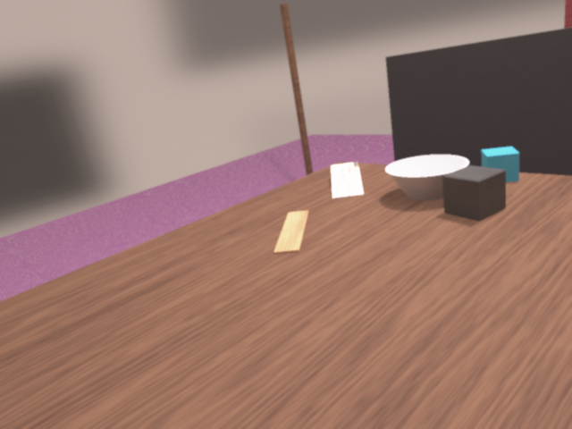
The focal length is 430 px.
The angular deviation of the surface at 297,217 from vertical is 90 degrees.
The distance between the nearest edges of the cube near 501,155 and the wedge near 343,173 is 172 millimeters.
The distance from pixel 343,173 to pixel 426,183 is 194 millimeters.
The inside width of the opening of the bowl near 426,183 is 103 millimeters.
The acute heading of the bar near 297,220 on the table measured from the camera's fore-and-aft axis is 11 degrees.
